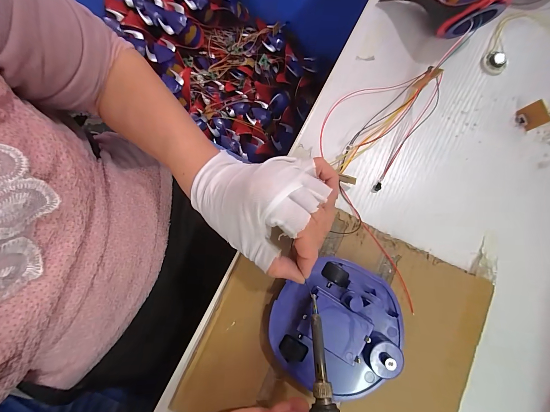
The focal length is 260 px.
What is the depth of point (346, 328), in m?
0.206
